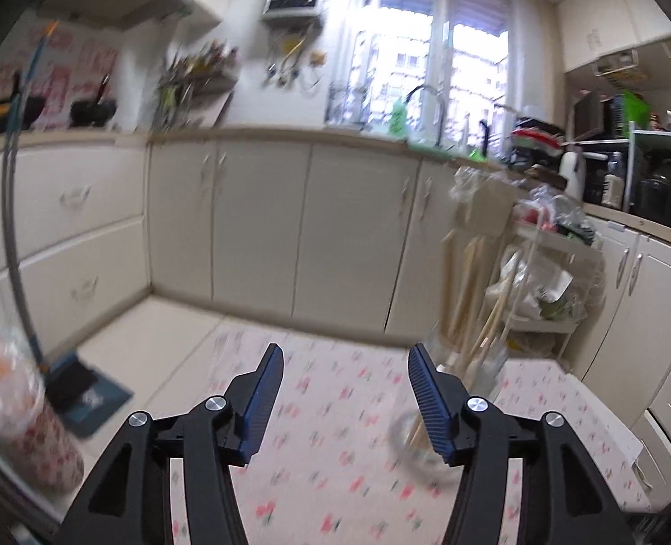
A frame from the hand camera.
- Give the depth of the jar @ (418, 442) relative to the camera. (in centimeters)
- Approx. 21.3 centimeters
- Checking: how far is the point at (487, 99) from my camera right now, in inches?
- Approx. 50.7 inches
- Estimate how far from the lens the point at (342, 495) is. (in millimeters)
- Approx. 167 millimeters
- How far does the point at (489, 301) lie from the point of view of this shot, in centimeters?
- Approx. 85.6 centimeters
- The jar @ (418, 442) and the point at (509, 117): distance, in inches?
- Approx. 70.3 inches
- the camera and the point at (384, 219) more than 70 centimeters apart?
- Yes
